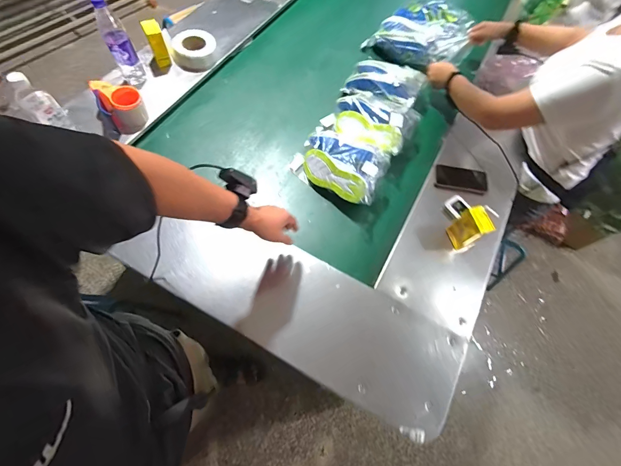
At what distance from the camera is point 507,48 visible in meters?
1.07

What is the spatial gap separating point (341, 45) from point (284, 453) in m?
1.60

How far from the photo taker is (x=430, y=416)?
0.61 metres

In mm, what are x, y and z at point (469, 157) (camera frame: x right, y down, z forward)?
(599, -286, 1149)

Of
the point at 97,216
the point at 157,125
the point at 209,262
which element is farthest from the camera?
the point at 157,125

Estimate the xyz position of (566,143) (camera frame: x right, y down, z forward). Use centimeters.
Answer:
(67.8, -23.8, 80.4)

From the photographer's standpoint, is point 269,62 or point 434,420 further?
point 269,62

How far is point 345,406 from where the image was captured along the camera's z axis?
49.05 inches

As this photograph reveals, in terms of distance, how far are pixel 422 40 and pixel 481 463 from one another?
5.391 feet

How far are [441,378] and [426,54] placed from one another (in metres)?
1.03

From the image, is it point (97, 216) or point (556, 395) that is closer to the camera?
point (97, 216)

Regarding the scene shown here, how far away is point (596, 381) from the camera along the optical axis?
4.277ft

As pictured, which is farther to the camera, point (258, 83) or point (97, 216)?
point (258, 83)

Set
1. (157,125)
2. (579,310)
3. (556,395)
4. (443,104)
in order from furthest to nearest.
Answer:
(579,310) → (556,395) → (443,104) → (157,125)

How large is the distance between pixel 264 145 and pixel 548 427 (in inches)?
62.39

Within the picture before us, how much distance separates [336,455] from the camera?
3.867 ft

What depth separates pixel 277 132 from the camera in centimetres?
95.6

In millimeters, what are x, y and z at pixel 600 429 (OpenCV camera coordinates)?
(1170, 796, 1203)

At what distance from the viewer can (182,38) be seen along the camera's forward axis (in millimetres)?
1002

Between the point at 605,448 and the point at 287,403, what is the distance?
1.26 meters

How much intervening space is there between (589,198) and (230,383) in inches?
68.20

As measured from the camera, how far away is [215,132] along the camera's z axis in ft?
3.01

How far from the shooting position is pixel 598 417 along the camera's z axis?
1.23 meters
